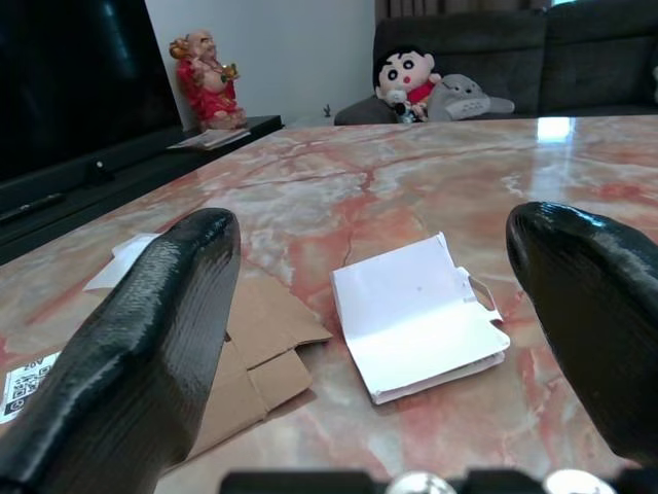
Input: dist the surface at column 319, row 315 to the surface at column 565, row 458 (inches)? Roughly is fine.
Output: 7 in.
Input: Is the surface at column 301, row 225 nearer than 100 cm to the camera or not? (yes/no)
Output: Yes.
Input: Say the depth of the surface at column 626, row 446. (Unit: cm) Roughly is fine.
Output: 7 cm.
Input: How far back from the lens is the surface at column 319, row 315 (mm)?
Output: 307 mm.
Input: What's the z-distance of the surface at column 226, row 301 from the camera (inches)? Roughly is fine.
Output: 4 in.
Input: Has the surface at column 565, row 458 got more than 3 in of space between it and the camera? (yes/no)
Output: Yes.
